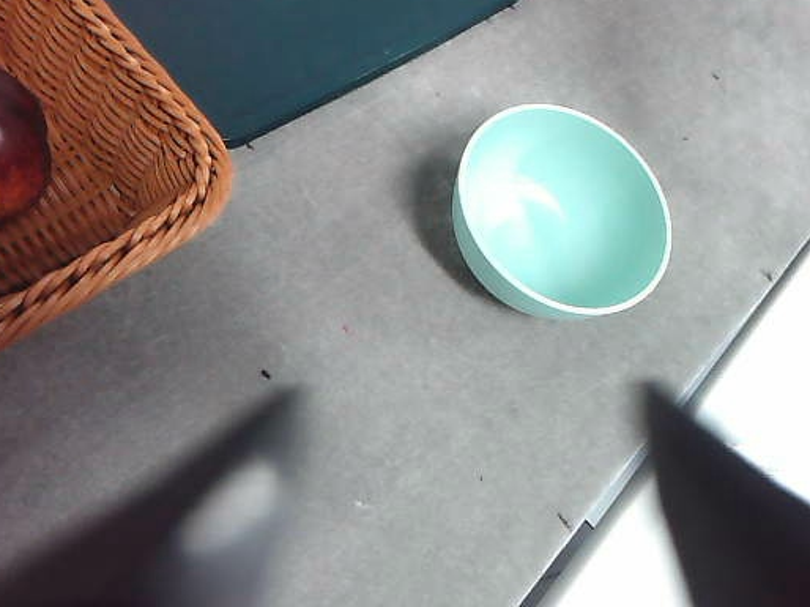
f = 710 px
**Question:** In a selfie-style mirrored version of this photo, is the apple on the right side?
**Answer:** Yes

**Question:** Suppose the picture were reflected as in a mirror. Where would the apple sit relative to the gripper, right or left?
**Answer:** Right

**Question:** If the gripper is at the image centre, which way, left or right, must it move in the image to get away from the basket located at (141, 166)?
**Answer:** Right

